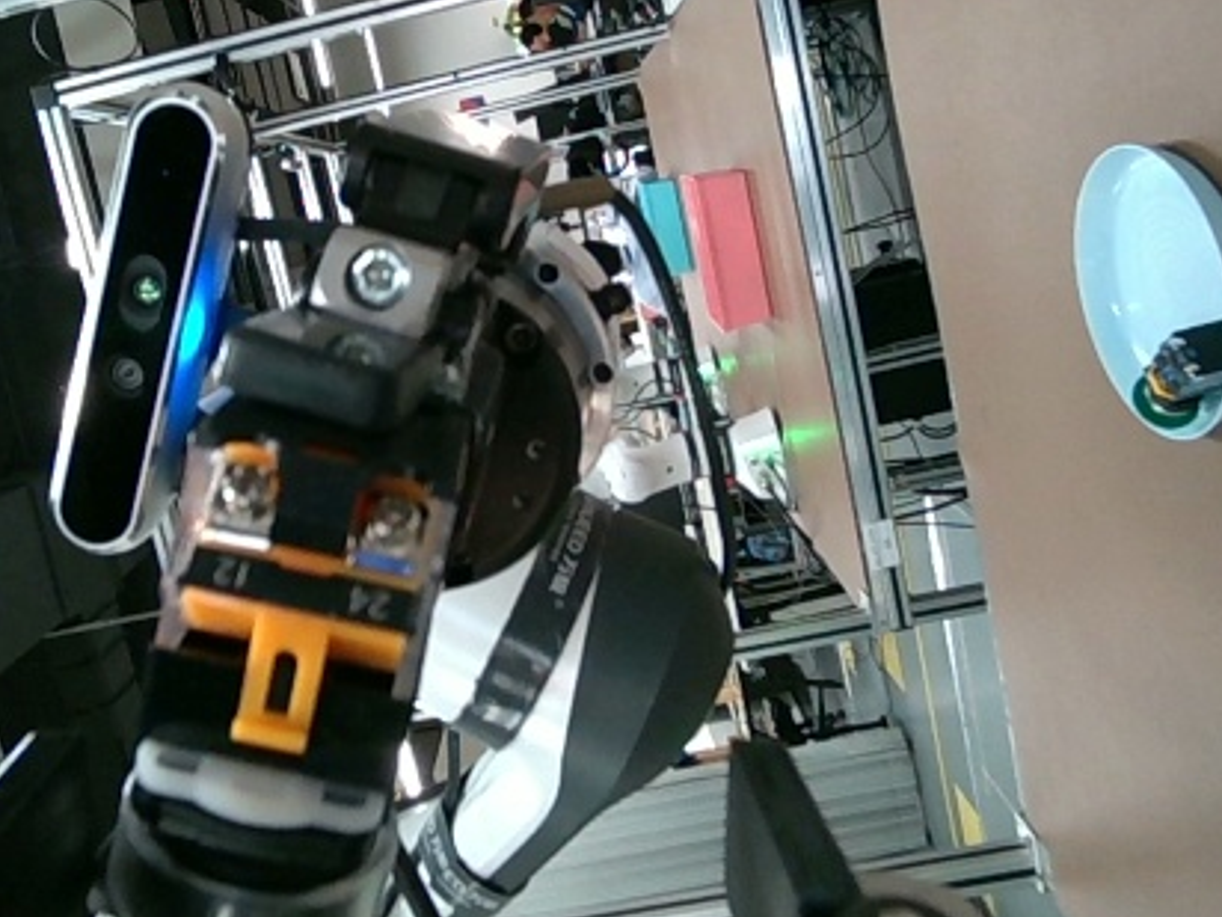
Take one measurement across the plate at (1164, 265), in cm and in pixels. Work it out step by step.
True size ≈ 17.6 cm
Edge pixels: (1140, 147), (1198, 438)
Apparent size = √((1198 − 1140)² + (438 − 147)²) = 297 px
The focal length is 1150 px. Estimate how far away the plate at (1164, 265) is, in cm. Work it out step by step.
Distance from the camera = focal length × true size / apparent size = 1150 × 17.6 / 297 = 68.1 cm
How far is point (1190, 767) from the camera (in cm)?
81.0
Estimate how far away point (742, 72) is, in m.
2.139
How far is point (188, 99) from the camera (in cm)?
28.5
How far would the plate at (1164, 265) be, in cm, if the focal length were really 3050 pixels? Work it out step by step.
Distance from the camera = focal length × true size / apparent size = 3050 × 17.6 / 297 = 180.7 cm
